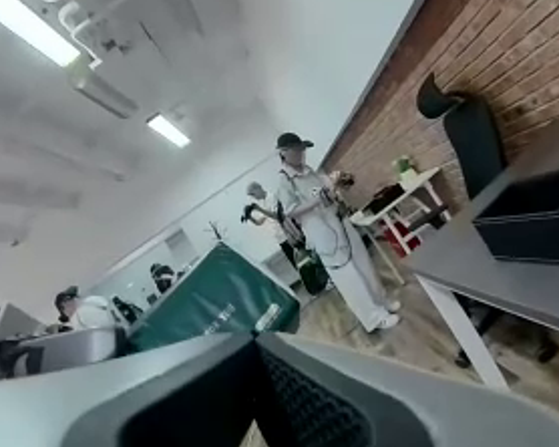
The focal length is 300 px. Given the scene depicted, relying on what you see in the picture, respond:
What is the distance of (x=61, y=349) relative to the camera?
15.4 centimetres

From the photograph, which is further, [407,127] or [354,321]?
[354,321]

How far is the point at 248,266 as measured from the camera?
0.602ft

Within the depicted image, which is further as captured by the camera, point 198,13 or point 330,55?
point 198,13

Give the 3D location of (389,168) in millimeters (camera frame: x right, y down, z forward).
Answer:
(926, -454, 2478)

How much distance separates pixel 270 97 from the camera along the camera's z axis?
155.77 inches

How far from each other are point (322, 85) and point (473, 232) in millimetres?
1907

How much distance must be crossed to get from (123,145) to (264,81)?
230.3 cm

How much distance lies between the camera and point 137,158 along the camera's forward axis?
4733 millimetres

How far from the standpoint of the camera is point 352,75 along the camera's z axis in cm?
171.4

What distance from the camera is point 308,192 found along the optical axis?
6.953ft

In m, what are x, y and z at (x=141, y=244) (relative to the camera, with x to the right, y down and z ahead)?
(-2.283, 0.379, 4.782)

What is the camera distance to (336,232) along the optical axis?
213.6cm

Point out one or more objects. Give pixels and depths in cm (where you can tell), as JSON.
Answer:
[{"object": "packet", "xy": [218, 296], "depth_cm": 17.7}, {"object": "black box", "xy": [545, 208]}]

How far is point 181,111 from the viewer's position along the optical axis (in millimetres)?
3782

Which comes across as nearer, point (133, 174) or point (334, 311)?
point (334, 311)

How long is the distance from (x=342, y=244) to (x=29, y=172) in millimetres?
4014

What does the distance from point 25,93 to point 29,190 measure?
6.875ft
